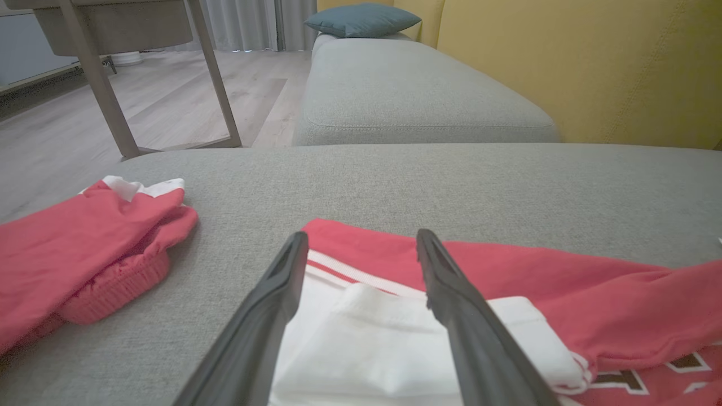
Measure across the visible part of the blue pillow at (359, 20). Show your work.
Physical size: about 64.1 cm
Endpoints: (306, 20), (420, 20)
Size in pixels = 420 - 306 = 114 px
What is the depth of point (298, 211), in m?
0.234
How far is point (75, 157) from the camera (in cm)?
109.3
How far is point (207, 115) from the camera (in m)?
1.461
